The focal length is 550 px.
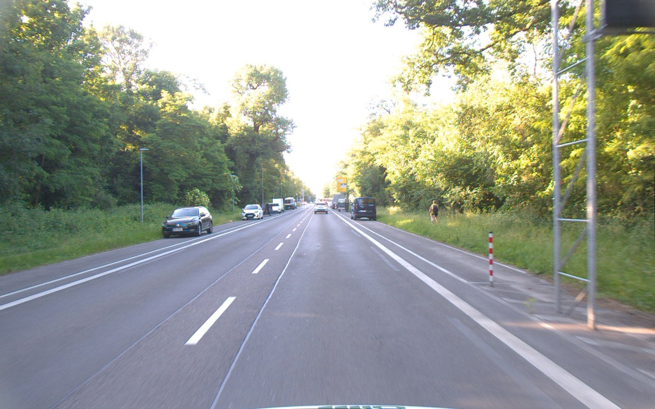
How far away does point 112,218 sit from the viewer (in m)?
34.9

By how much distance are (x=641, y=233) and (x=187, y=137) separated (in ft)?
142

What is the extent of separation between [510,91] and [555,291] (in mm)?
21984

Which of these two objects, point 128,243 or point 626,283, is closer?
point 626,283

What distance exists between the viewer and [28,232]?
24001 millimetres

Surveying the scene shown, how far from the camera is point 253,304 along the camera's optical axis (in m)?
8.26

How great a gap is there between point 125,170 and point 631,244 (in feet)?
154

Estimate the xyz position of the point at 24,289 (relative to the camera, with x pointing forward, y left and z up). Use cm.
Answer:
(1100, 617, -168)

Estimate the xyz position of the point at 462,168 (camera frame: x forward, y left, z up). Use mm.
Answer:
(39169, -9226, 2187)

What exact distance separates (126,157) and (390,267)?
4681 centimetres

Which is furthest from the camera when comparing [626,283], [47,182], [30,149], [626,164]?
[47,182]

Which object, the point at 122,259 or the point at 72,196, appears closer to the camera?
the point at 122,259

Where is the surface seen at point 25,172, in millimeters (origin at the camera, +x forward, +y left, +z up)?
(26341, 14703, 1281)

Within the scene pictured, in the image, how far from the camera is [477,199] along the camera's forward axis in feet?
130

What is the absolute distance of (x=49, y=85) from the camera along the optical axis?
30647mm

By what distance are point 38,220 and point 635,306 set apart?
25.3 meters

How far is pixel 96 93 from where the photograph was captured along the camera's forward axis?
41596 mm

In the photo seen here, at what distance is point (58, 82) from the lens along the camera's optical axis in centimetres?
3149

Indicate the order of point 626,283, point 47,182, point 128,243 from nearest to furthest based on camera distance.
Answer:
point 626,283, point 128,243, point 47,182

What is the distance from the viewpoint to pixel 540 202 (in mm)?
29595

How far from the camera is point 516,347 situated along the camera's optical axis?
19.6 ft

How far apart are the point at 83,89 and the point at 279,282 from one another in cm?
3577

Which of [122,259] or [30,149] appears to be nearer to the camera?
[122,259]
